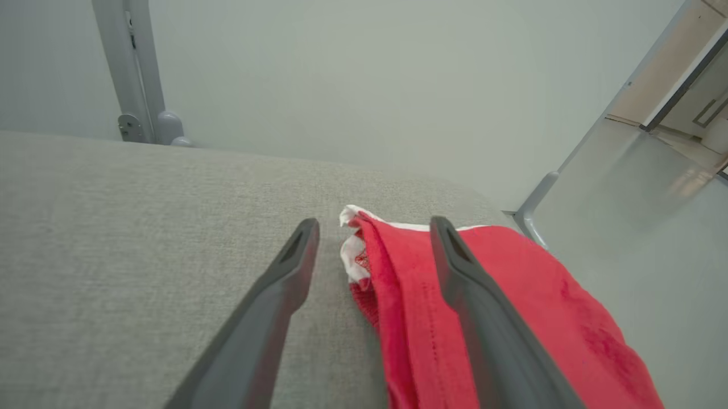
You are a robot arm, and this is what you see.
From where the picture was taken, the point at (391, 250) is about 134 mm away.
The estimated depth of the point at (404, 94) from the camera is 565 mm.
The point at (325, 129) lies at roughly 589 mm from the camera.
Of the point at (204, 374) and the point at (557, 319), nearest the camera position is the point at (204, 374).
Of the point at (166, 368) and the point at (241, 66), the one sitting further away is the point at (241, 66).
